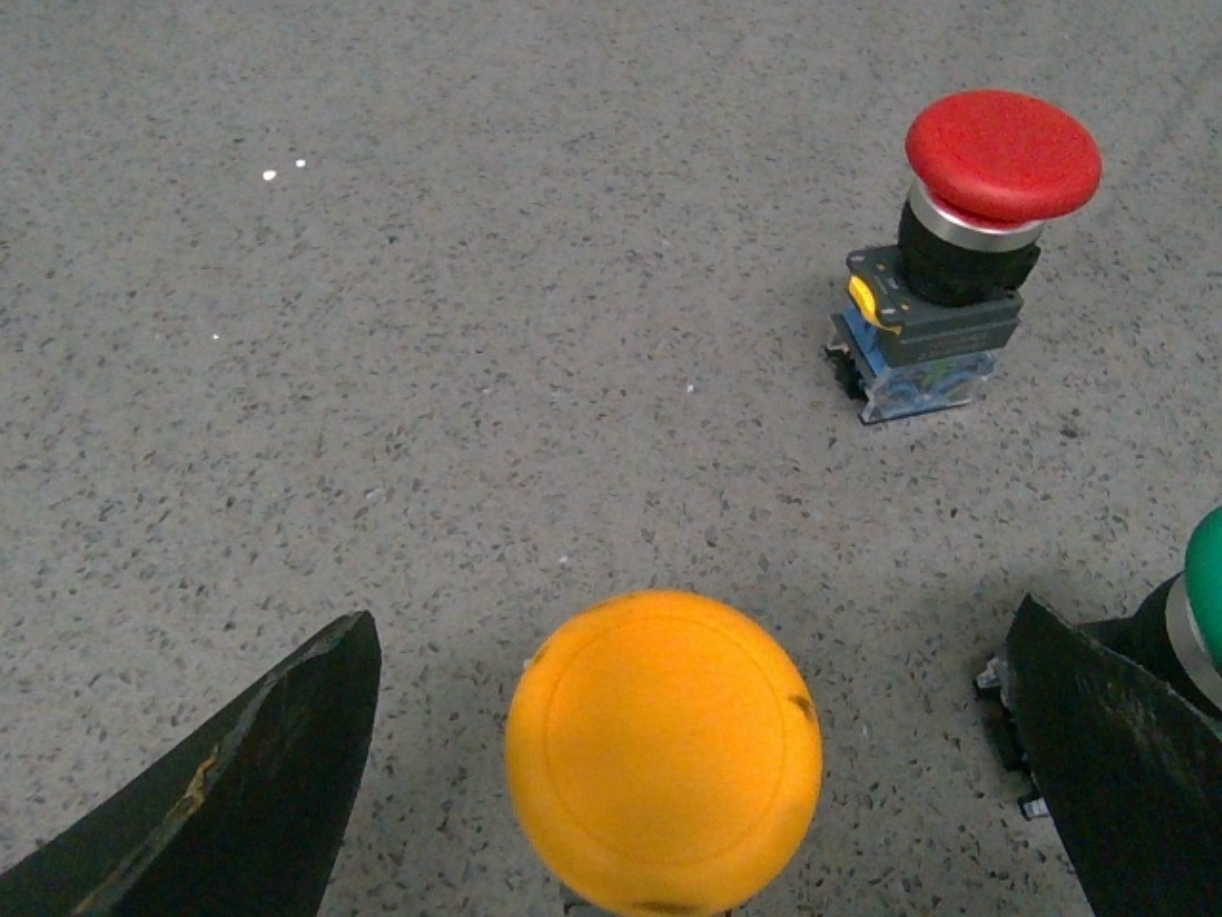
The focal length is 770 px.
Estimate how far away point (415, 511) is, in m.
0.189
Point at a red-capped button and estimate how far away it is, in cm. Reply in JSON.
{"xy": [999, 153], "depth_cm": 14.9}
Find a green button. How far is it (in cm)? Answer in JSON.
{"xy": [1203, 558], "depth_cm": 10.6}
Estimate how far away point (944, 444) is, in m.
0.202
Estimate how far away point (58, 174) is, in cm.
26.3
